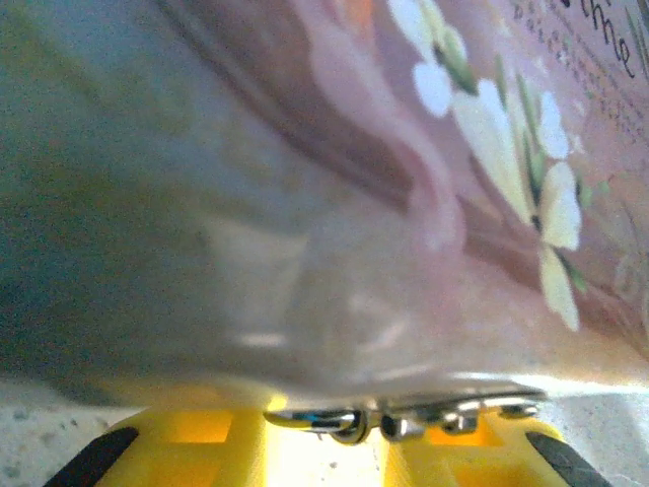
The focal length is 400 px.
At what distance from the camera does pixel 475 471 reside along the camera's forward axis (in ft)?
0.187

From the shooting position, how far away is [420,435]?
0.207ft

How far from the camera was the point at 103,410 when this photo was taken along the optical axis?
0.093 meters

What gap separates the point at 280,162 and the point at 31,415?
86mm

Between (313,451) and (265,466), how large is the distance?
7.8cm

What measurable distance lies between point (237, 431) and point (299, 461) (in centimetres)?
7.0

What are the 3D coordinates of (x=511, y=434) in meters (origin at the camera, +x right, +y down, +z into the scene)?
(0.029, 0.030, 0.061)

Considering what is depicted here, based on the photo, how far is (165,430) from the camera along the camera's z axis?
2.46 inches

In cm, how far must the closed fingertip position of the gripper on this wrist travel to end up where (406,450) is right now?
3.8

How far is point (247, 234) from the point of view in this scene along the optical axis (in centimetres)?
3.9

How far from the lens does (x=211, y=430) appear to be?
70 mm

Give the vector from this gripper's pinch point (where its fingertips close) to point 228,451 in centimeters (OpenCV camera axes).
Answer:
(-1.5, -0.4, -3.6)

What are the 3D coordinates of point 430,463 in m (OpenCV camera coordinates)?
(0.015, 0.031, 0.055)

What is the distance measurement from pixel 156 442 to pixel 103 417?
4.4cm

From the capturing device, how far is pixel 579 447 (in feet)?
0.806

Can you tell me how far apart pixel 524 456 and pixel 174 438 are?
5.2cm

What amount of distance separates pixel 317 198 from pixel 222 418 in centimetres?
4.9

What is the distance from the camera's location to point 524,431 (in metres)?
0.062

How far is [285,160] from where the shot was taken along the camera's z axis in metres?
0.041

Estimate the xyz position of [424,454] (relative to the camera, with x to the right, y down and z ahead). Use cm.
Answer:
(1.4, 3.0, 5.7)
